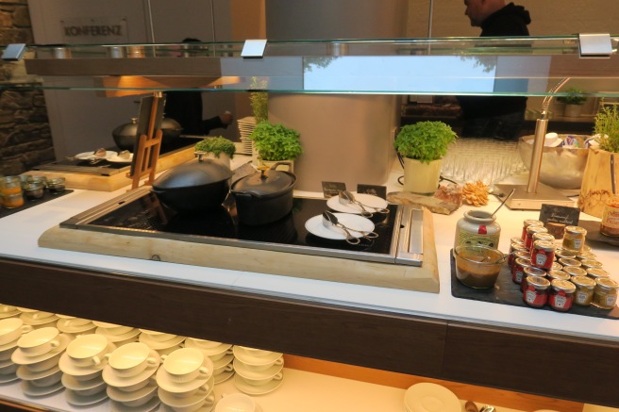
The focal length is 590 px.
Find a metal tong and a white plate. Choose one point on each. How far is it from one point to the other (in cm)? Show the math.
Metal tong: at (351, 200), depth ~ 165.9 cm
White plate: at (337, 231), depth ~ 150.8 cm
Difference in the image plane ~ 9.4 cm
Depth difference = 165.9 - 150.8 = 15.1 cm
Straight-line distance = sqrt(difference in the image plane**2 + depth difference**2) = sqrt(9.4**2 + 15.1**2) = 17.8 cm
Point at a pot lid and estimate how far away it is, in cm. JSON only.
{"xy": [193, 174], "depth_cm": 159.1}
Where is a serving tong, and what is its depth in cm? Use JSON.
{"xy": [349, 236], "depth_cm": 148.5}
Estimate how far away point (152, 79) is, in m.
1.540
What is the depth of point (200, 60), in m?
1.435
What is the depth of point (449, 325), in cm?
128.7
